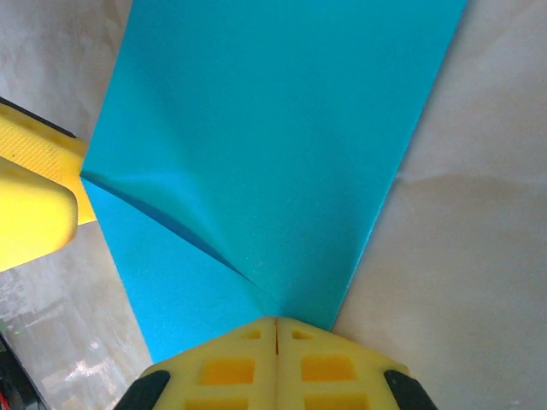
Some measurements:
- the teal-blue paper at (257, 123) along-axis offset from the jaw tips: 19 millimeters.
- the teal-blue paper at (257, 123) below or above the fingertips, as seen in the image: Above.
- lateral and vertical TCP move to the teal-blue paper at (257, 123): 5 millimeters left, 54 millimeters up.
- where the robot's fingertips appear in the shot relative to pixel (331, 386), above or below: Above.
